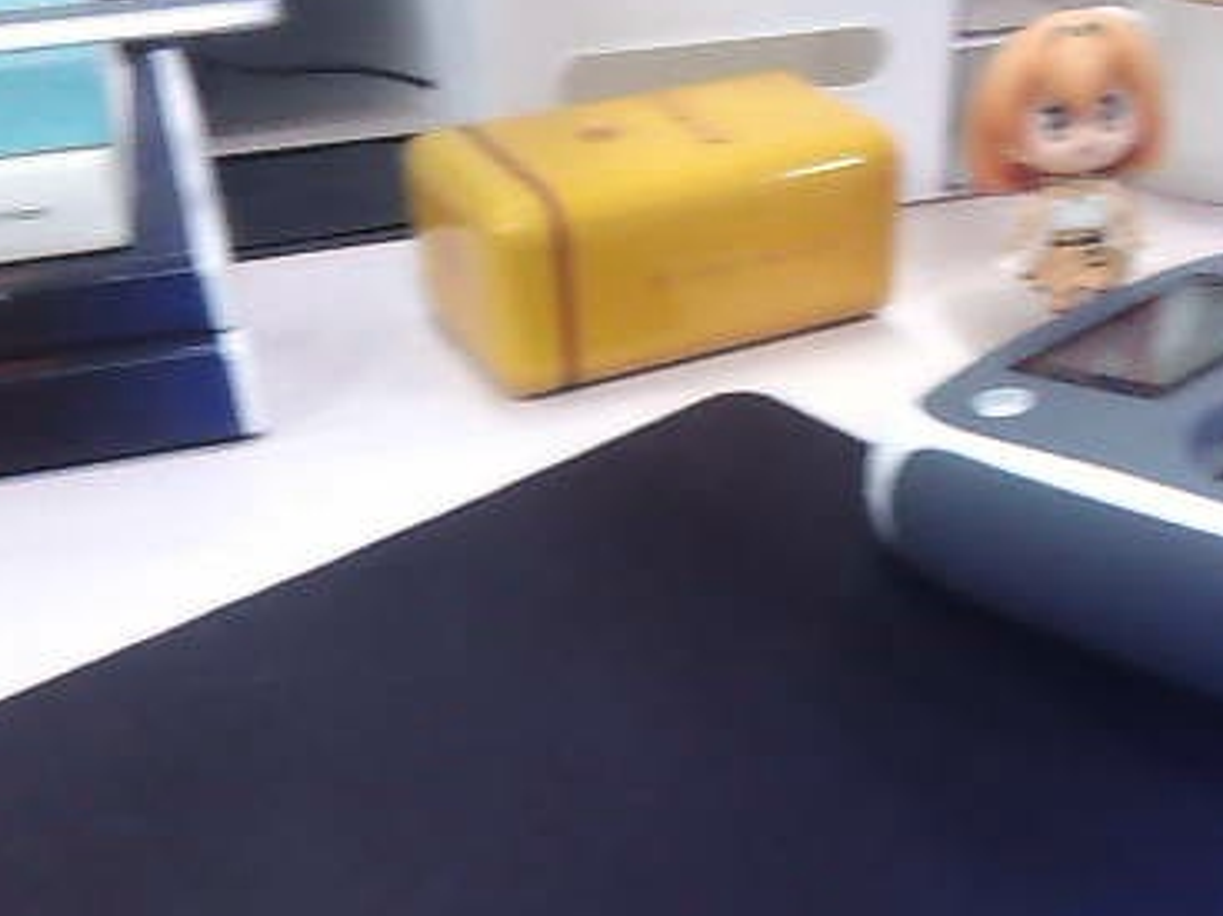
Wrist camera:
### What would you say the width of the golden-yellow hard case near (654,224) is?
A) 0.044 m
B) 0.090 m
B) 0.090 m

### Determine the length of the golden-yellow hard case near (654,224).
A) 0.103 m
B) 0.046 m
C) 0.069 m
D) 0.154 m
D) 0.154 m

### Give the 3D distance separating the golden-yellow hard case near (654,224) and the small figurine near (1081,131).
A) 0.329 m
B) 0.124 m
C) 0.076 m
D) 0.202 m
B) 0.124 m

